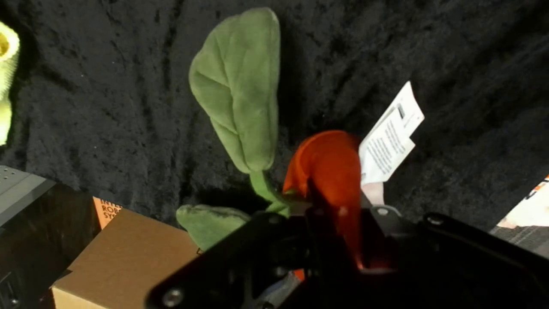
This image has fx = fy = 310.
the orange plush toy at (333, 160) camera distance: 5.8 in
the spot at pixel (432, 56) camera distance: 6.4 in
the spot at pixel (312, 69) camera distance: 7.1 in
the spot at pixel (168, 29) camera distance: 7.3 in
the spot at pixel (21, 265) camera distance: 48.4 in
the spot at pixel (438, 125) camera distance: 7.2 in
